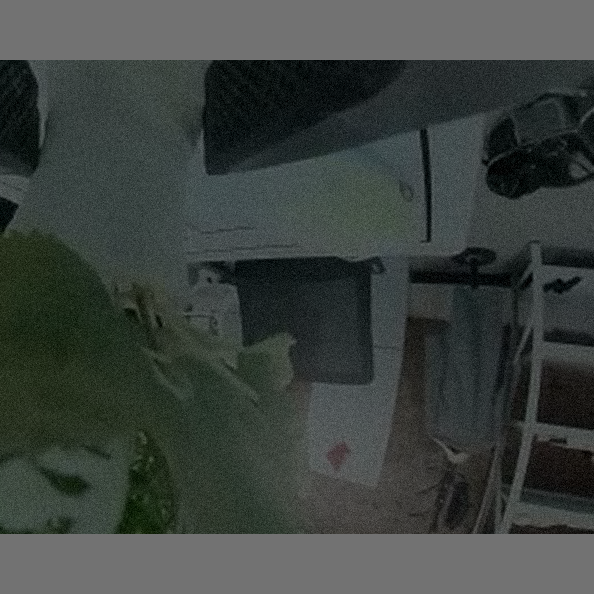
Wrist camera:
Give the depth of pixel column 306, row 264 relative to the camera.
1.15 meters.

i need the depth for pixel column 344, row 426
2.21 meters.

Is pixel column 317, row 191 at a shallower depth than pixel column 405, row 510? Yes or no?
Yes.

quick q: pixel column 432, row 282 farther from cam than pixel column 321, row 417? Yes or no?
Yes.

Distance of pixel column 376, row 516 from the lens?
2.52 meters.

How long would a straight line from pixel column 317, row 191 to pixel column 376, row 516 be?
2.88 meters.

